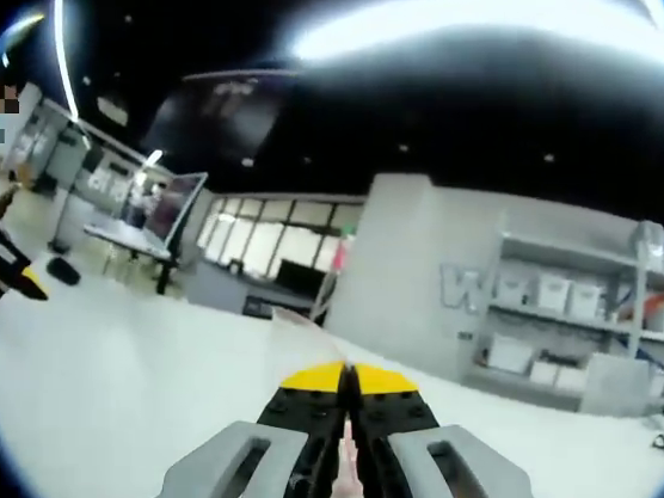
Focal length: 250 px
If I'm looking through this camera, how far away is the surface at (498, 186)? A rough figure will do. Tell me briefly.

2.4 m.

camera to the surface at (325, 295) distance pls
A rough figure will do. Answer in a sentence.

That's 2.9 m.

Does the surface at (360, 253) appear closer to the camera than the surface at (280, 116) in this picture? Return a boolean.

False

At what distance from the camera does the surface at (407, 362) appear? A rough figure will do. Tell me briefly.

Roughly 2.4 m.

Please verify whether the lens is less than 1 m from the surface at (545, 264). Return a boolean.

False

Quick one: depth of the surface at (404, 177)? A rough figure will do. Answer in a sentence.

The surface at (404, 177) sits about 3.1 m away.

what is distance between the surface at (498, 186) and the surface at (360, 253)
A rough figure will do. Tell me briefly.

1.8 m

